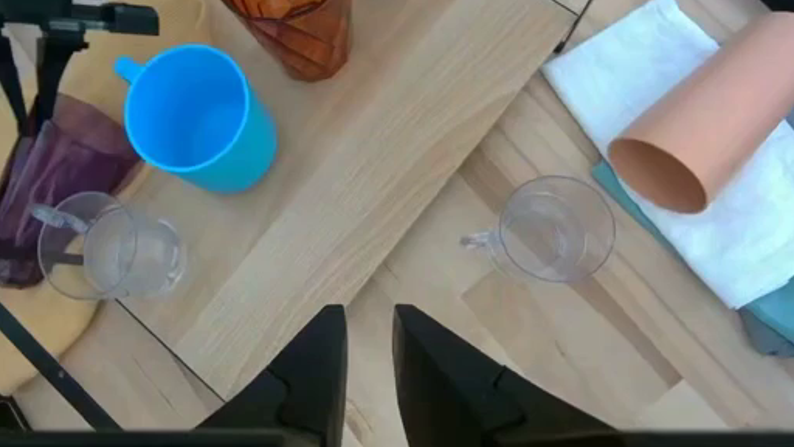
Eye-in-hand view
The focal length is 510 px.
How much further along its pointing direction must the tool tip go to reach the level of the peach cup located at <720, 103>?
0.247m.

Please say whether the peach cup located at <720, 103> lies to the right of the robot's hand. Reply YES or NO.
YES.

